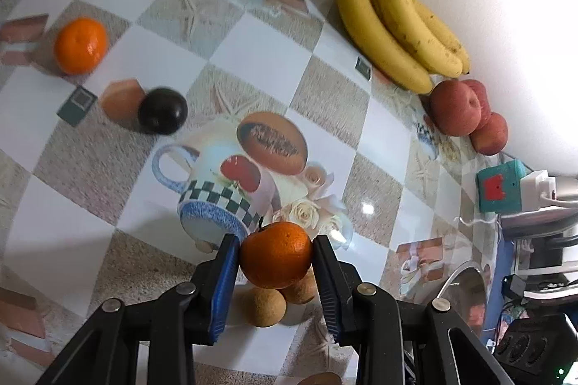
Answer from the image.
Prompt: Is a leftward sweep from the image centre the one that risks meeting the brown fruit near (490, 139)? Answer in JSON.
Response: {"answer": "no"}

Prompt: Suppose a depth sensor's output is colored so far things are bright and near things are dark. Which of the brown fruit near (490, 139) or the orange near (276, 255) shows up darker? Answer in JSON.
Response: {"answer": "the orange"}

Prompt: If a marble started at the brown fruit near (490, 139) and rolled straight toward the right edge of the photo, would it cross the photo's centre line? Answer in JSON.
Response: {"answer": "no"}

